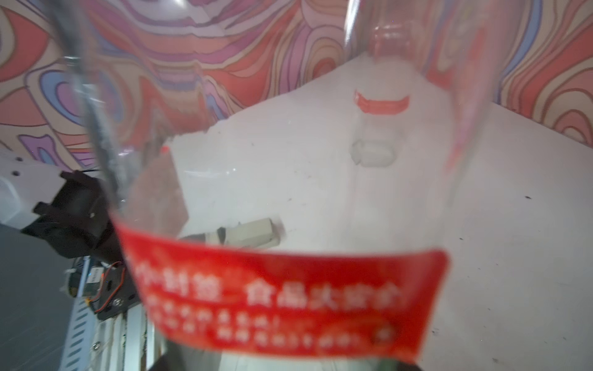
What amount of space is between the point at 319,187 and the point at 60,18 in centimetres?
54.9

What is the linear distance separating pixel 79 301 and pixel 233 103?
51.4 centimetres

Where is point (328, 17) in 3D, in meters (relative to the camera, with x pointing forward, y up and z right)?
(0.571, 0.430, 0.117)

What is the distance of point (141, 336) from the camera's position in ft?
0.939

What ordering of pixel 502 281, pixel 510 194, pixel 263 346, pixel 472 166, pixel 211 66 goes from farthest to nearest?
1. pixel 211 66
2. pixel 472 166
3. pixel 510 194
4. pixel 502 281
5. pixel 263 346

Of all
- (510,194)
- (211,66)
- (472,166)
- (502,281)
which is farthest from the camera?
(211,66)

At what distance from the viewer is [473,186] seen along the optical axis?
1.095ft

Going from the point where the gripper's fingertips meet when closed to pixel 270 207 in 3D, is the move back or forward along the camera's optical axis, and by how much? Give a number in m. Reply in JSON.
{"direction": "forward", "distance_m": 0.280}

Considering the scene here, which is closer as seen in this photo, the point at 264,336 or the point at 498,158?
the point at 264,336

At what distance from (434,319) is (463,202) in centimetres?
17.5

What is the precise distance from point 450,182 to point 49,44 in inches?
30.52

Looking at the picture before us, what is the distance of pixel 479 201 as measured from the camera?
1.042 feet

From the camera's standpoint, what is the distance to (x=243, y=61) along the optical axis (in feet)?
1.822

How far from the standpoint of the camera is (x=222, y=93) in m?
0.581

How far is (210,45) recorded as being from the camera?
1.662 feet

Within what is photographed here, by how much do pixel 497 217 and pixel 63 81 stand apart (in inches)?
32.47

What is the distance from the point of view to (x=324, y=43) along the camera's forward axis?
609 millimetres

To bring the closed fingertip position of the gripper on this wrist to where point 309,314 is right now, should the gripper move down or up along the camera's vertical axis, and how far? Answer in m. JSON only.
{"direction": "up", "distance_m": 0.021}

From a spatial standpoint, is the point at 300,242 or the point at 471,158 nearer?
the point at 300,242

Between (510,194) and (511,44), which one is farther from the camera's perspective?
(511,44)

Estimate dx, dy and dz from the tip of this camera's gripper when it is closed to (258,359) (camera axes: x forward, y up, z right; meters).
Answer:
(-0.035, 0.004, -0.009)

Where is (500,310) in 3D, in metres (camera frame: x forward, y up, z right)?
(0.240, -0.135, 0.248)

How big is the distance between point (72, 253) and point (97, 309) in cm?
8.9

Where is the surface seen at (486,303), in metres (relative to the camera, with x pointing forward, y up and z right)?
(0.245, -0.130, 0.237)

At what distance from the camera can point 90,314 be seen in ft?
1.032

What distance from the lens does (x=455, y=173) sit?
0.351 metres

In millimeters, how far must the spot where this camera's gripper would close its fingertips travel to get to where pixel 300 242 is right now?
236
